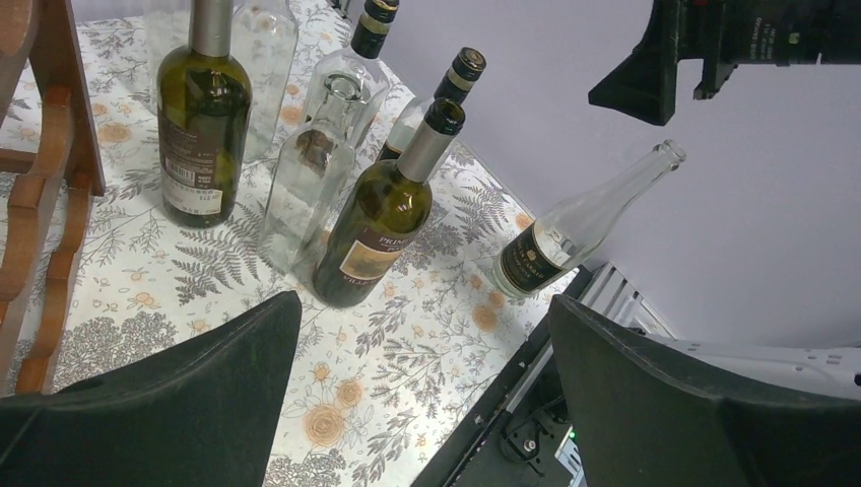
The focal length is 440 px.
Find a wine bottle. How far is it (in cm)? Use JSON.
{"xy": [387, 207], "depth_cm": 37.7}
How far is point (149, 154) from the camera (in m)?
0.51
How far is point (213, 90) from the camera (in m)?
0.35
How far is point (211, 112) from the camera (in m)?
0.36
